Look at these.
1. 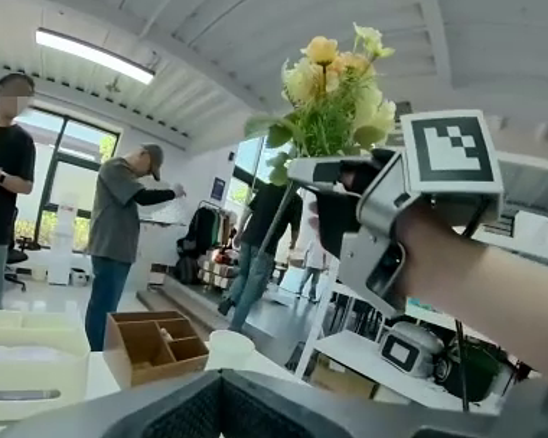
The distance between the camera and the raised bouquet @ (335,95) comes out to 0.247 m.
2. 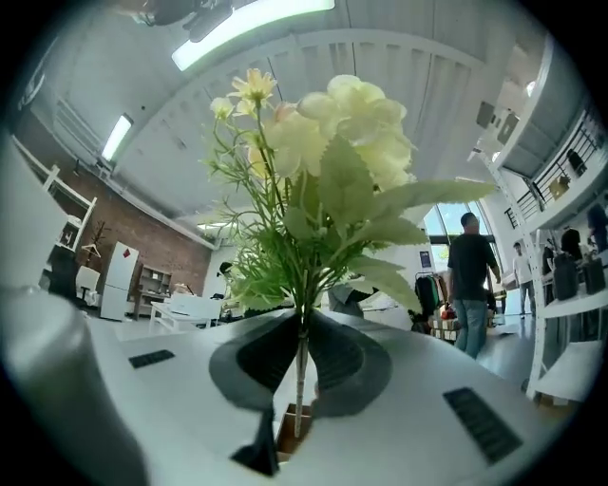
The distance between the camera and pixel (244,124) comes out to 1.281 m.
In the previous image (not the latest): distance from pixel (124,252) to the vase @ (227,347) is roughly 1.140 m
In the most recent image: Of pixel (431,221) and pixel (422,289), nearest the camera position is pixel (422,289).
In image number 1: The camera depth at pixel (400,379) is 0.918 m.
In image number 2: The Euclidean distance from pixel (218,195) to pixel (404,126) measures 3.178 m.
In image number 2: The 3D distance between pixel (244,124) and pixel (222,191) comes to 1.478 m.
